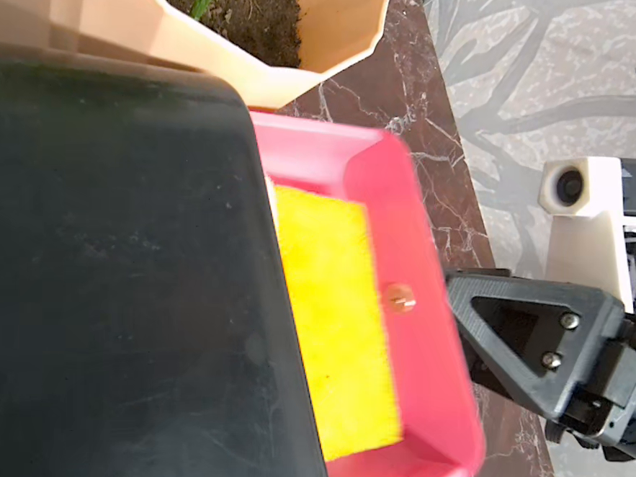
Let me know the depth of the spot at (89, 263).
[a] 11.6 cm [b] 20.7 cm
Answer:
[a]
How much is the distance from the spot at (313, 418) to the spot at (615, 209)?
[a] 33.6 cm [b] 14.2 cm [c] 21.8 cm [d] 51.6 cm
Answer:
[c]
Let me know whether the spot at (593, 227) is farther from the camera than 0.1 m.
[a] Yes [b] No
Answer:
[a]
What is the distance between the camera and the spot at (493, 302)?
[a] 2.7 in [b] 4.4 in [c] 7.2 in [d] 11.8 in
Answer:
[d]
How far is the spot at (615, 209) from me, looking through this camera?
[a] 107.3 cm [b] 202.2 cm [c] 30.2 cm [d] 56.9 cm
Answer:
[c]
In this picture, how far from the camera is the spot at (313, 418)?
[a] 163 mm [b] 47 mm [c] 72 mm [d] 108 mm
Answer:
[a]
